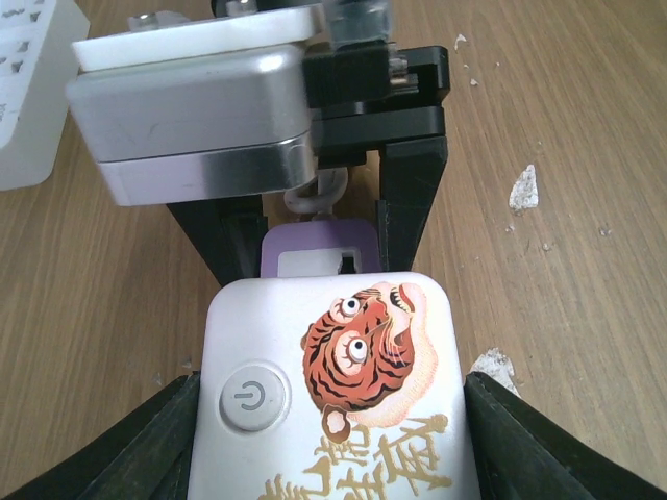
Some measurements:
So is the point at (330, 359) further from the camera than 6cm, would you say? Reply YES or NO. YES
